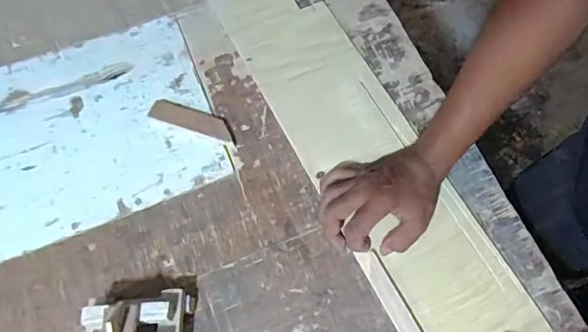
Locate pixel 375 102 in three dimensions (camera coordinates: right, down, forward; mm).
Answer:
(106, -82, 611)

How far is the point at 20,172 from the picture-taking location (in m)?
0.617

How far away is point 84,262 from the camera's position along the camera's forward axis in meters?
0.558

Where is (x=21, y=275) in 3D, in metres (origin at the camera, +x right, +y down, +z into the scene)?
(-0.294, 0.121, 0.561)

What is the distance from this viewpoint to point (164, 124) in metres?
0.622

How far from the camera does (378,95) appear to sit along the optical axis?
0.615 m

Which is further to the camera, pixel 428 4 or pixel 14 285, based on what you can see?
pixel 428 4

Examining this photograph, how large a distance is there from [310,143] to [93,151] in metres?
0.265

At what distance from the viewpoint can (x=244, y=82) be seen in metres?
0.654

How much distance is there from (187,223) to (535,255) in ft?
1.310

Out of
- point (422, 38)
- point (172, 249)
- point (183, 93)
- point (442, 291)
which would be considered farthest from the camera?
point (422, 38)

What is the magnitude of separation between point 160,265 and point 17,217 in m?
0.177

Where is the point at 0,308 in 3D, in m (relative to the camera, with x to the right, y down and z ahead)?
(-0.311, 0.153, 0.551)

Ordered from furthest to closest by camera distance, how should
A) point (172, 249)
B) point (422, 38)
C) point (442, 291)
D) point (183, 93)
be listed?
point (422, 38), point (183, 93), point (172, 249), point (442, 291)

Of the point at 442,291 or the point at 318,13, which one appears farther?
the point at 318,13

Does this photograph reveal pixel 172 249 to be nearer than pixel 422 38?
Yes

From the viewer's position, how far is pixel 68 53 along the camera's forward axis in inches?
27.45

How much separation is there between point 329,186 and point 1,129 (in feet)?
1.388

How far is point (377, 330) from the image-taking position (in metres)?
0.494

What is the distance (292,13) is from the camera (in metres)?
0.683

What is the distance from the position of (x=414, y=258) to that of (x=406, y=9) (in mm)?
1394

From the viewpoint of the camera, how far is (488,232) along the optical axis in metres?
0.525

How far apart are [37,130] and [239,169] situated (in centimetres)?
25.9
